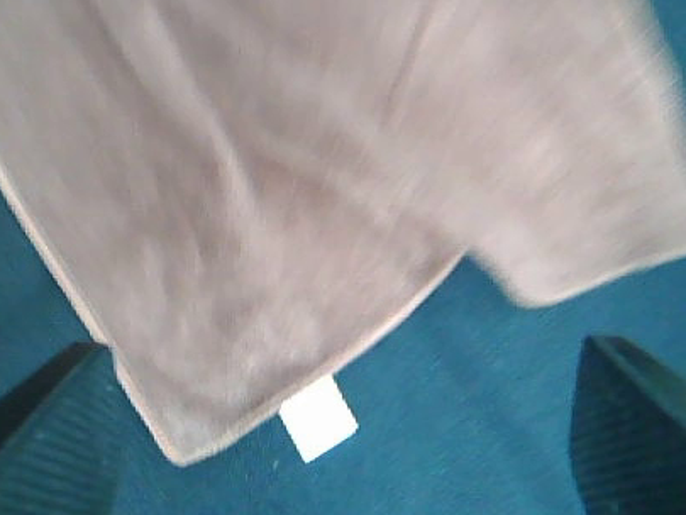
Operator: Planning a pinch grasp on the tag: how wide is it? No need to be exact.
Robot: 3 cm
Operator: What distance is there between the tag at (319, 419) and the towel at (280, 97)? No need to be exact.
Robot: 16 cm
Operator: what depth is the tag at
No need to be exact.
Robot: 41 cm
